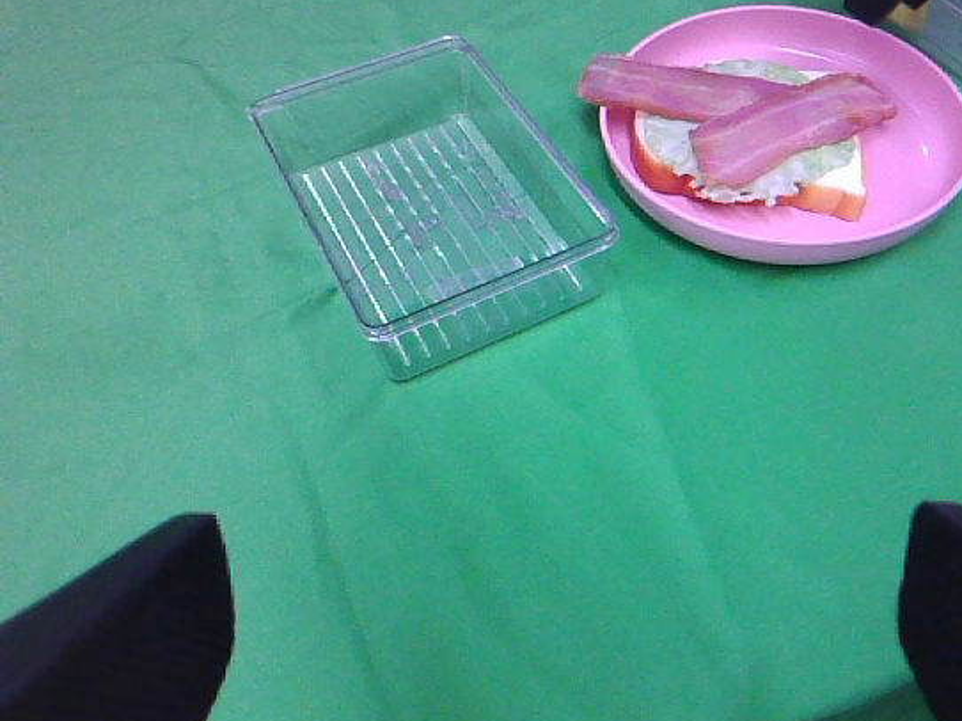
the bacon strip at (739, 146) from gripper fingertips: 39.2 centimetres.
